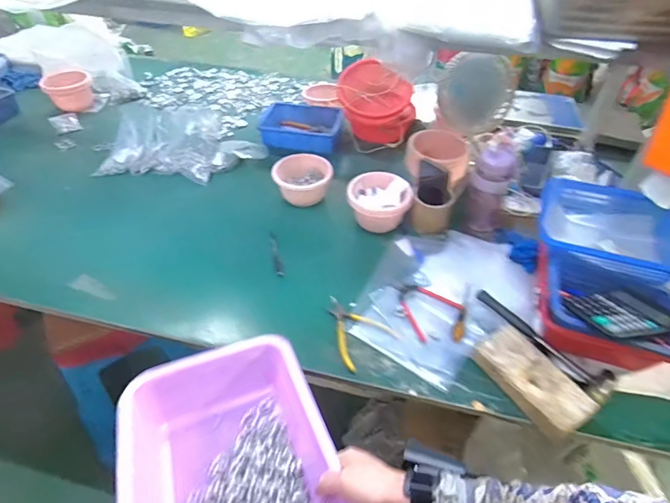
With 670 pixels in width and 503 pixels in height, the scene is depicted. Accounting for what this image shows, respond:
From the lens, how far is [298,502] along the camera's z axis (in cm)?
52.5

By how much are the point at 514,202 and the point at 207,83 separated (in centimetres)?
123.3

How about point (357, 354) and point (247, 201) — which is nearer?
point (357, 354)

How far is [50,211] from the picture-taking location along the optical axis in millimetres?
1127

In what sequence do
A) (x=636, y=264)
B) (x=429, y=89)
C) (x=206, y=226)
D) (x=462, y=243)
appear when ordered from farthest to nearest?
(x=429, y=89)
(x=206, y=226)
(x=462, y=243)
(x=636, y=264)

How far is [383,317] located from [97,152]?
102.1 cm

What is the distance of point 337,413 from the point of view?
4.599ft

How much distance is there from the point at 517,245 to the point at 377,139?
551 mm

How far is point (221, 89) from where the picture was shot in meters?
1.590

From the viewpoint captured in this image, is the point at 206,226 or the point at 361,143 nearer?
the point at 206,226

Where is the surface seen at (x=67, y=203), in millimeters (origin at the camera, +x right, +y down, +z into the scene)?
(-722, -137, 1150)

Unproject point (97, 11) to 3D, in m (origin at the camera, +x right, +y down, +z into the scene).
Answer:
(-0.492, -0.503, 0.848)

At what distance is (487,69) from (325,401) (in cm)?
111.7

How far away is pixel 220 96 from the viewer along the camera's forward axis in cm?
155.3

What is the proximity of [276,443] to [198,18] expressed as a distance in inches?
29.56

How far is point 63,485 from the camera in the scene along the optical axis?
4.287 feet

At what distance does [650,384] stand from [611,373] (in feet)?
0.339

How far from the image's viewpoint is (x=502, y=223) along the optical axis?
39.68 inches

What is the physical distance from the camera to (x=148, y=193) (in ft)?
3.818

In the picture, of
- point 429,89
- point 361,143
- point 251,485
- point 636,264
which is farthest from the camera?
point 429,89

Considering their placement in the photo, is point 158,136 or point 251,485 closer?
point 251,485

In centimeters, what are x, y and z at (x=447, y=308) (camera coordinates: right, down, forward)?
(23.7, 11.6, 87.6)

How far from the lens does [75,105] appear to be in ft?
4.701
